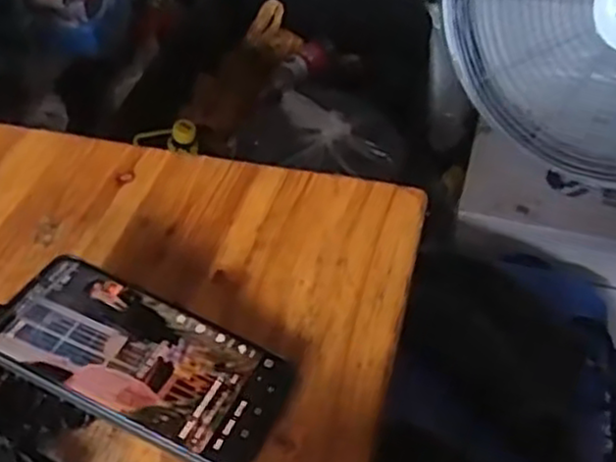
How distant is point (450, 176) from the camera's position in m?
1.008

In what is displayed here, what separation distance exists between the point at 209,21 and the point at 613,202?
0.942 meters

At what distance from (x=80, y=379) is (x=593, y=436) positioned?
1.616 ft

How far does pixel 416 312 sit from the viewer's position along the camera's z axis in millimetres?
707

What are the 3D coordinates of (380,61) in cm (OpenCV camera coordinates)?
(12.4, -29.1, 121.4)

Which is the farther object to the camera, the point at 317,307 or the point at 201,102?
the point at 201,102

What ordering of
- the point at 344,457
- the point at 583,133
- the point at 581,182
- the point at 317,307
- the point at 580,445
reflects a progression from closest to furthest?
1. the point at 344,457
2. the point at 317,307
3. the point at 580,445
4. the point at 581,182
5. the point at 583,133

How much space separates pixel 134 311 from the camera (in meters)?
0.423

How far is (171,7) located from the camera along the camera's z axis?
156.1cm

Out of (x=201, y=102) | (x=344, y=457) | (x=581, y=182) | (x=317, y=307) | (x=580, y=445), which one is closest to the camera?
(x=344, y=457)

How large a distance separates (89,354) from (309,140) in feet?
1.894

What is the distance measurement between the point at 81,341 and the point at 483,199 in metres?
0.577

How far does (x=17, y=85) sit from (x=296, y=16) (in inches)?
21.43

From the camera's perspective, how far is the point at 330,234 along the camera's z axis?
1.663 ft

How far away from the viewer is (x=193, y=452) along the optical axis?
1.222 ft

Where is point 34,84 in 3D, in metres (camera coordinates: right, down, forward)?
(-0.428, -0.229, 1.139)

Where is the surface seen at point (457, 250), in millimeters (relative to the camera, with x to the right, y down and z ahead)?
(170, 22, 795)

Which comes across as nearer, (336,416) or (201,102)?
(336,416)

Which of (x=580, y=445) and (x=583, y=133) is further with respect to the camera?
(x=583, y=133)

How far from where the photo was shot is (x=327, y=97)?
3.491 feet

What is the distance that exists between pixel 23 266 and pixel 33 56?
0.736 m

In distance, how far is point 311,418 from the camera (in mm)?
393

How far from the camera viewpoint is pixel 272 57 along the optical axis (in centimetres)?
137.3
